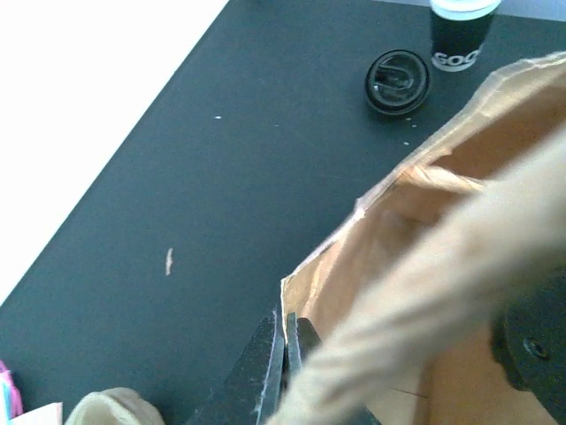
[INFO] depth of point [216, 286]: 0.464 m
[INFO] point [54, 197] range from camera: 0.580 m
[INFO] distance point [210, 159] to point [243, 213]: 0.119 m
[INFO] depth to point [294, 235]: 0.461 m
[INFO] depth to point [30, 175]: 0.536 m
[INFO] point [210, 159] depth: 0.553 m
[INFO] closer to viewer point [243, 213] vs point [151, 15]: point [243, 213]
[INFO] point [216, 286] → point [151, 15] length: 0.492 m
